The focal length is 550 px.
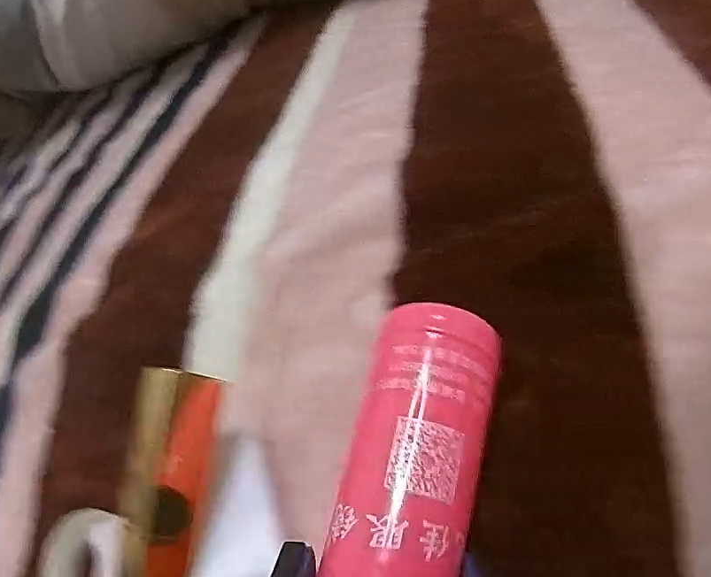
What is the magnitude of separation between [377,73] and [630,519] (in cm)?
26.4

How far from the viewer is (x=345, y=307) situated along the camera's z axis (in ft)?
0.59

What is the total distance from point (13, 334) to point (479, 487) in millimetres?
270

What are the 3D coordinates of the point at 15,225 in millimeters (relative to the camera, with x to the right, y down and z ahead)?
(-280, -69, 393)

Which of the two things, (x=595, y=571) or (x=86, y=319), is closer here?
(x=595, y=571)

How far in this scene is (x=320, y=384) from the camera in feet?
0.54

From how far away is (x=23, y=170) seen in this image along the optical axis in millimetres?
488

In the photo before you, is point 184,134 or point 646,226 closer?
point 646,226

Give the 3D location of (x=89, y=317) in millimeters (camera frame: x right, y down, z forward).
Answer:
(-126, 8, 239)

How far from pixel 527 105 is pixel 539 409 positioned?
0.14 m

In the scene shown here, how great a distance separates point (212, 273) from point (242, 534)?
11.5 centimetres

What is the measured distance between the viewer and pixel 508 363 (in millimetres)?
144

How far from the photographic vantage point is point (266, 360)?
179mm

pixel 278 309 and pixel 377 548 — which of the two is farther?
pixel 278 309

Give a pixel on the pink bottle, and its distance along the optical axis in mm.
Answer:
(411,492), 105 mm

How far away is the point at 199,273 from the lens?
223 millimetres

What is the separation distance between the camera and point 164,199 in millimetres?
287

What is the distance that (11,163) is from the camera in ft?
1.74
